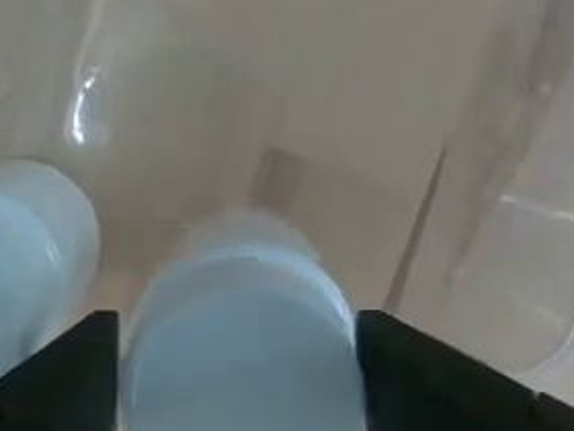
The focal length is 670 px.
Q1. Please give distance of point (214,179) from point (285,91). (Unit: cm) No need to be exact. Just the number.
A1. 3

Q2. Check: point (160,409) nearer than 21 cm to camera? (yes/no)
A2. Yes

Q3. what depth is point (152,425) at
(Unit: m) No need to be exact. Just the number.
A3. 0.09

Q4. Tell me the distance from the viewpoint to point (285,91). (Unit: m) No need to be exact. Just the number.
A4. 0.17

